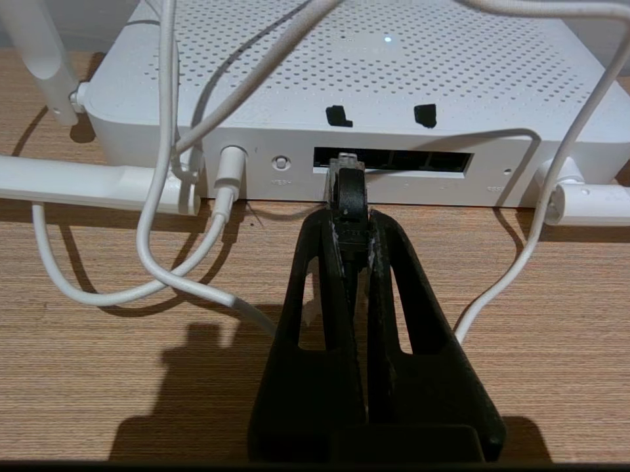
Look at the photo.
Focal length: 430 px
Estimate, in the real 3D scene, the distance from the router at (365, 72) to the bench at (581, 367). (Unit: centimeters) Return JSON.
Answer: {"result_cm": 13.6}
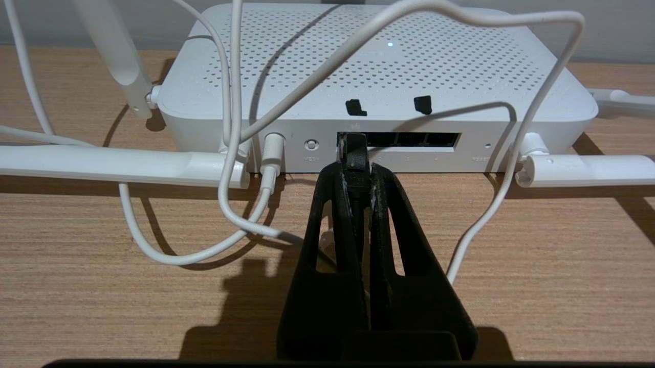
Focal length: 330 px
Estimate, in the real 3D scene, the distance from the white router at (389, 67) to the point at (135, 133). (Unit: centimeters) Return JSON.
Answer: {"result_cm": 15.6}
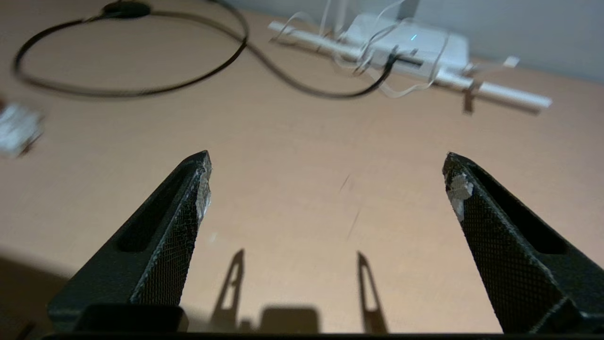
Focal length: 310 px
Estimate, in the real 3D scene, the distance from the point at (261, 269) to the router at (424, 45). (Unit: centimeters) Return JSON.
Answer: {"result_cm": 47.0}
